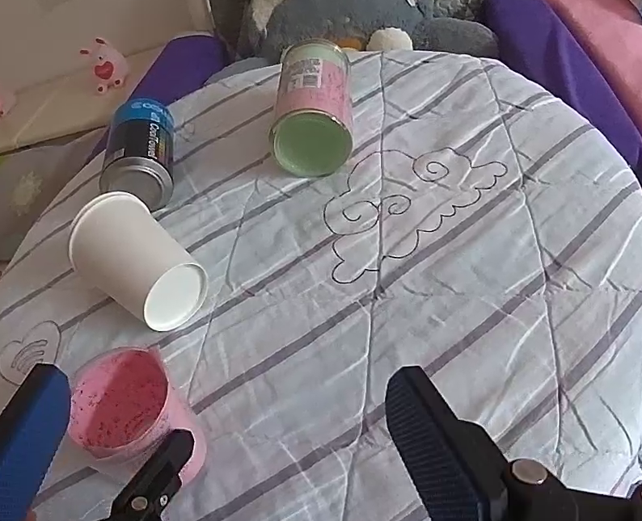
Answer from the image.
closest to cam between pixel (339,137) and pixel (14,75)? Answer in a sentence.

Between pixel (339,137) and pixel (14,75), the one that comes first in depth is pixel (339,137).

Of the two, pixel (234,5) and pixel (38,308), which is closest to the camera? Answer in a sentence.

Comparing pixel (234,5) and pixel (38,308), the smaller distance from the camera belongs to pixel (38,308).

Let me know how far beyond pixel (228,354) pixel (62,273) sits along the viewing direction. Give it in inches. Answer in a sentence.

Behind pixel (228,354), at a greater camera distance, sits pixel (62,273), by 3.3 in.

From where this photo was taken, how far away is pixel (82,317) in inches? Answer in a sentence.

Pixel (82,317) lies at roughly 13.6 in from the camera.

what's the real distance pixel (14,75) to pixel (62,273)
Give it in inches. Answer in a sentence.

The Euclidean distance from pixel (14,75) to pixel (62,273) measures 60.4 in.

